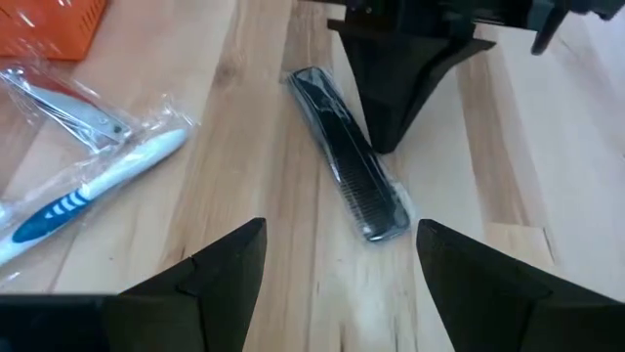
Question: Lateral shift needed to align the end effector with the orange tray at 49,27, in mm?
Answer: left 160 millimetres

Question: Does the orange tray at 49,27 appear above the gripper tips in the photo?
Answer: yes

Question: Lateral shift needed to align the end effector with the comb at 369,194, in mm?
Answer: right 22 millimetres

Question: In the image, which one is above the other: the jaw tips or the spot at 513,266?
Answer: the jaw tips

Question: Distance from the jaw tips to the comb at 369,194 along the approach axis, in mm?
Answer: 72 millimetres

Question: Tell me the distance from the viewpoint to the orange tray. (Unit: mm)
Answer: 178 millimetres

